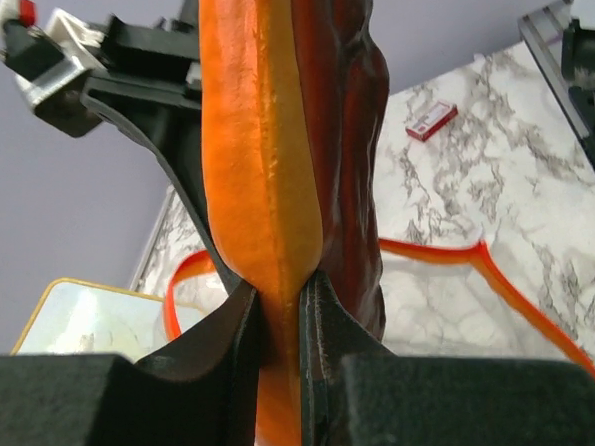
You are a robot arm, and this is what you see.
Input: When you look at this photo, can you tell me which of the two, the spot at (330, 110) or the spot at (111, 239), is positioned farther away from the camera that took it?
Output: The spot at (111, 239)
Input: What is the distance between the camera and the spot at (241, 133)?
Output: 106 mm
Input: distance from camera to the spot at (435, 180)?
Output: 572 mm
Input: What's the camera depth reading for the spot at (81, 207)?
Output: 758 mm
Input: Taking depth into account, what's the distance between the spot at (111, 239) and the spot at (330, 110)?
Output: 765 mm
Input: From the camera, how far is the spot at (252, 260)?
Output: 114 mm
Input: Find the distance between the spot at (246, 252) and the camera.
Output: 114 mm
